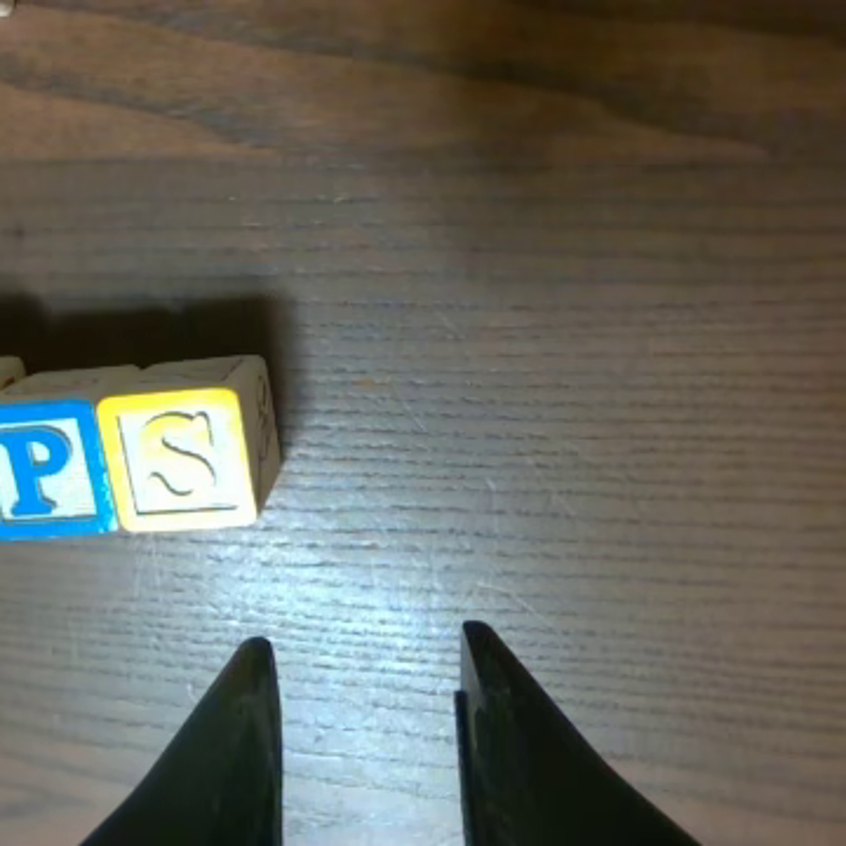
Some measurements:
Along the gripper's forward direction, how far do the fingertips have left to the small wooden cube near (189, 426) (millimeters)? ~66 mm
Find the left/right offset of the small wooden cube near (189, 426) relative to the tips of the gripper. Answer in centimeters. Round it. 3 cm left
